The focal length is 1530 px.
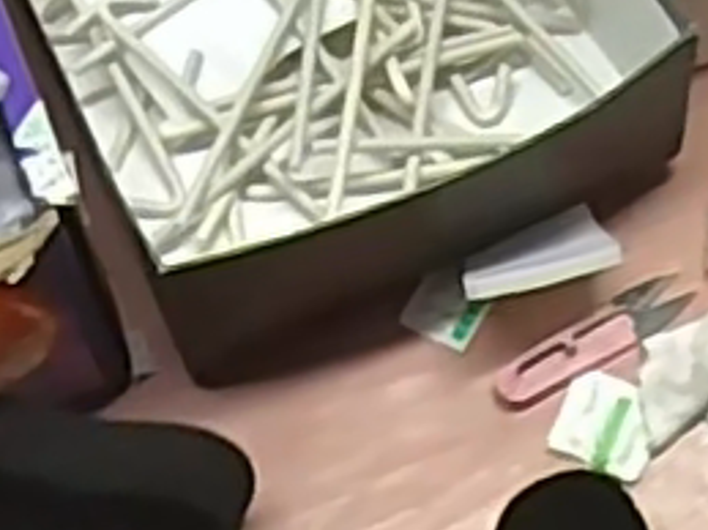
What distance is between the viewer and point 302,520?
0.655m

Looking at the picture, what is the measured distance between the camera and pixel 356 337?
0.697 metres

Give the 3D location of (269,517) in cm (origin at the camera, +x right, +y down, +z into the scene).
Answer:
(-3.5, 10.6, 65.6)

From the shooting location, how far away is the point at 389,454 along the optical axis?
2.195ft

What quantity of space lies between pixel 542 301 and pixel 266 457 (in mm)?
142

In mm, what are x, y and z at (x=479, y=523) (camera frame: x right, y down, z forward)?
(53, 108, 650)

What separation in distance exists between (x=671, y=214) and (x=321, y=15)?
194 millimetres

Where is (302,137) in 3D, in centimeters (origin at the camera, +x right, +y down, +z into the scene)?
(-2.4, -5.9, 70.9)

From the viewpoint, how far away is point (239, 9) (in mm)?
741

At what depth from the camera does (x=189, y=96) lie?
29.10 inches

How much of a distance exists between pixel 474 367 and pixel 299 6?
0.638ft

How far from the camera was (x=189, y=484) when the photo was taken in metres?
0.640

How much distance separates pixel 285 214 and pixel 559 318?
0.139 m

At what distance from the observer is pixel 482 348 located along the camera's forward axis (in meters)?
0.688

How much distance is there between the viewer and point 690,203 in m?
0.726

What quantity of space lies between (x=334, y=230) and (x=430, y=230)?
4.4cm

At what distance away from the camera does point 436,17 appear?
0.736 meters
